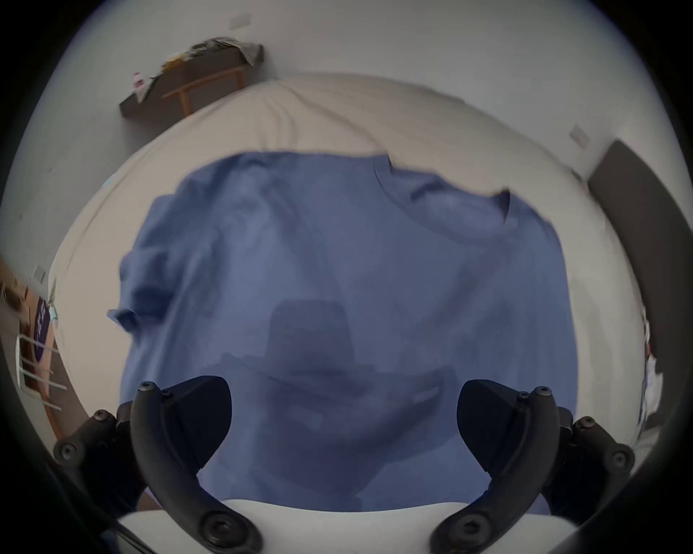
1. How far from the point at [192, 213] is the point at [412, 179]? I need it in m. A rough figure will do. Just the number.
0.25
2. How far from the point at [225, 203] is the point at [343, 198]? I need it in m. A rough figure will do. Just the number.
0.13
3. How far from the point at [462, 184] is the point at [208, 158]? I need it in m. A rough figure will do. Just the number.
0.37
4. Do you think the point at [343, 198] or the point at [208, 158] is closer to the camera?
point at [343, 198]
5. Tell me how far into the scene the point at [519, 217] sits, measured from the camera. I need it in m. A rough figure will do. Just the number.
0.21
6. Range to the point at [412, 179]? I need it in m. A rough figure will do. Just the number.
0.21
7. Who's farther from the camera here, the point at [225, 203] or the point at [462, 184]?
point at [462, 184]
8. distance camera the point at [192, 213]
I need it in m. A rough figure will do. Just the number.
0.18
